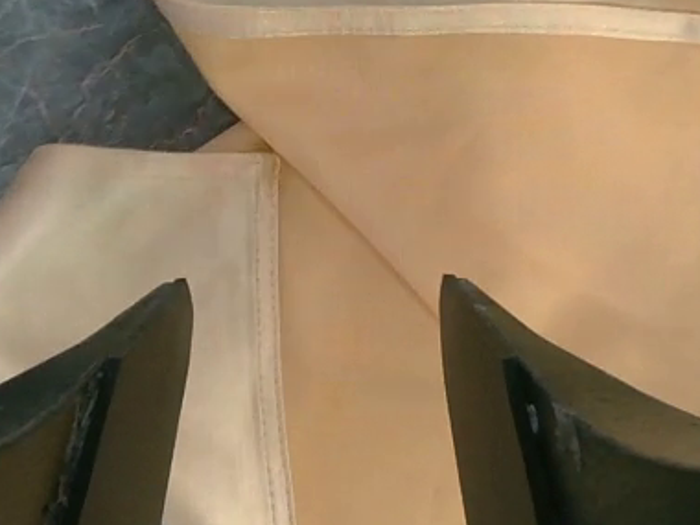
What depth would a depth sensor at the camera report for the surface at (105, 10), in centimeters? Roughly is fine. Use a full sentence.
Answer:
The scene depth at the surface at (105, 10) is 18 cm.
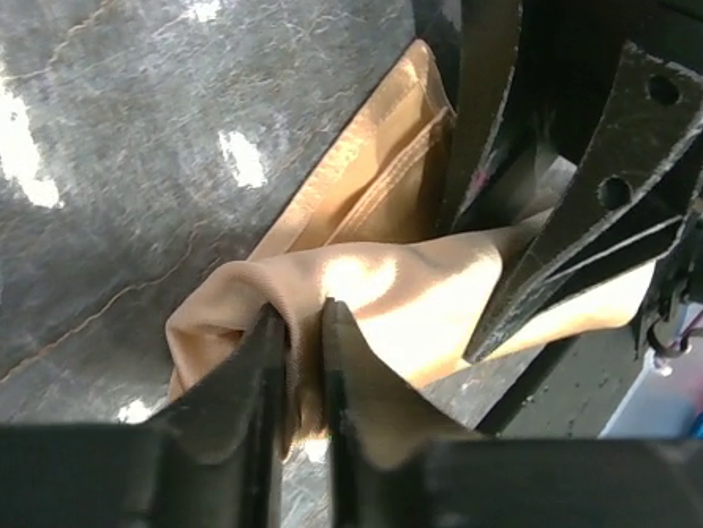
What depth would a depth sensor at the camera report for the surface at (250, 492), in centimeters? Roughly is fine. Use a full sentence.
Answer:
The scene depth at the surface at (250, 492) is 7 cm.
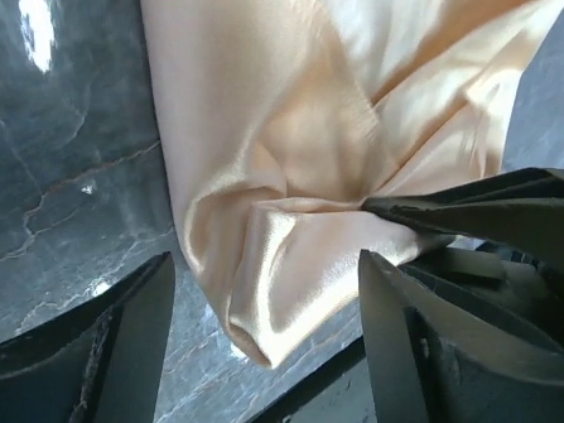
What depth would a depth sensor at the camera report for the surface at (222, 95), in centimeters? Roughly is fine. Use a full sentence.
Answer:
The scene depth at the surface at (222, 95) is 15 cm.
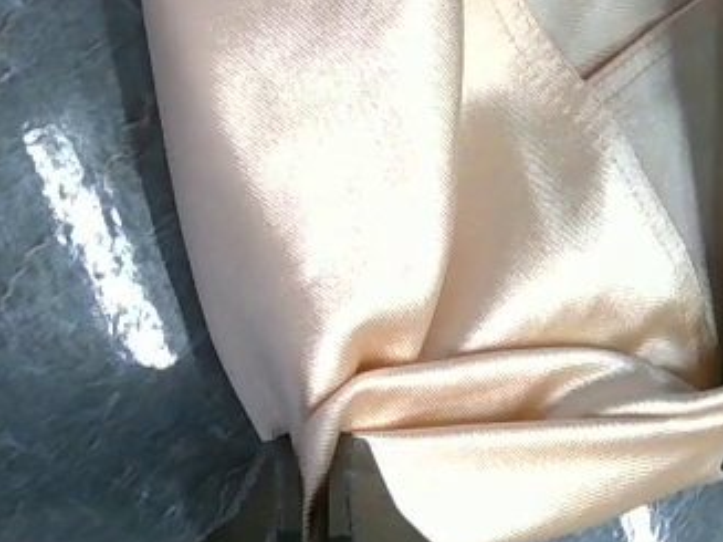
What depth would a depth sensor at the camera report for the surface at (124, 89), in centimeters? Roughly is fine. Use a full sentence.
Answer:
The scene depth at the surface at (124, 89) is 13 cm.
